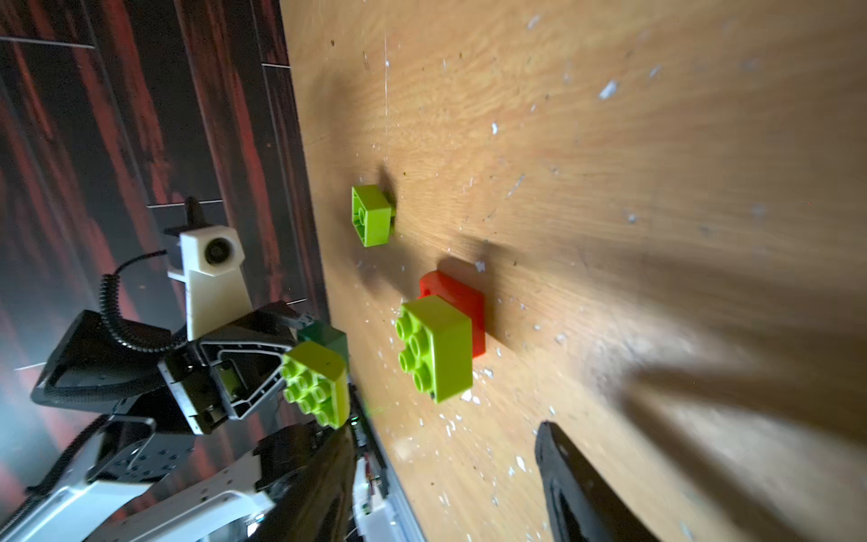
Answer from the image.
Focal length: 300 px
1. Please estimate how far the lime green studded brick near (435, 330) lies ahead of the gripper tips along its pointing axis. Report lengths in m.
Around 0.034 m
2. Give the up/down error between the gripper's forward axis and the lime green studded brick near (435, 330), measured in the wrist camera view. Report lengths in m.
0.014 m up
